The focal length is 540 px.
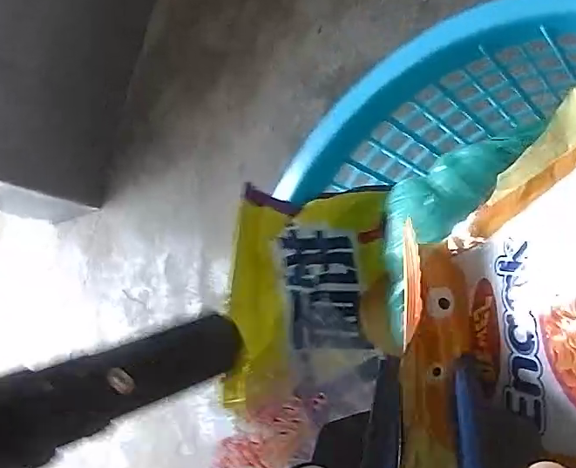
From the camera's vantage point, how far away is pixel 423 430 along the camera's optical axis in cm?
11.2

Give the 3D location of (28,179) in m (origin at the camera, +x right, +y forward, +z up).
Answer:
(-0.471, 0.883, 0.095)

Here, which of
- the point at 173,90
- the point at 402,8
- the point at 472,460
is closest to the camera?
the point at 472,460

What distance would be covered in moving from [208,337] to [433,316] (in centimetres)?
5.4

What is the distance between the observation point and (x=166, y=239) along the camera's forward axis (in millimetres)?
710

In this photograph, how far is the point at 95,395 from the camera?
10.3cm

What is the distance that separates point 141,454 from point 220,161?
1.323ft

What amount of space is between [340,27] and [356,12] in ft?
0.080

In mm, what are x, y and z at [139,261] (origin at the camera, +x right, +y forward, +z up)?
(-217, 764, -37)

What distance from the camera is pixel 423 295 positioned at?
12.5 centimetres

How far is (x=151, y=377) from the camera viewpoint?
0.113m

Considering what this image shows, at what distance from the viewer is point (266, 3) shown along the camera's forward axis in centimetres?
66.7

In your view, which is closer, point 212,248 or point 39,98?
point 212,248

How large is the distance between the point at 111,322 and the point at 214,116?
35.1 centimetres

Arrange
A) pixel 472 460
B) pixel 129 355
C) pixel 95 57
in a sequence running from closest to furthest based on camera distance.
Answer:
pixel 472 460 < pixel 129 355 < pixel 95 57

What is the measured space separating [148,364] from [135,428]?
0.667 m

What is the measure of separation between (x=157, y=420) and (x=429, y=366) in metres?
0.618

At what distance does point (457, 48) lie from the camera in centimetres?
15.6

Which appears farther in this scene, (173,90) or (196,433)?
(173,90)

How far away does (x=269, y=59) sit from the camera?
61.8 centimetres

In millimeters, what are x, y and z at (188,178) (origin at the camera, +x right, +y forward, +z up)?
(-132, 697, 72)

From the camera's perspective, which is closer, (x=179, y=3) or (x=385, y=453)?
(x=385, y=453)

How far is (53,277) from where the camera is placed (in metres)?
1.123
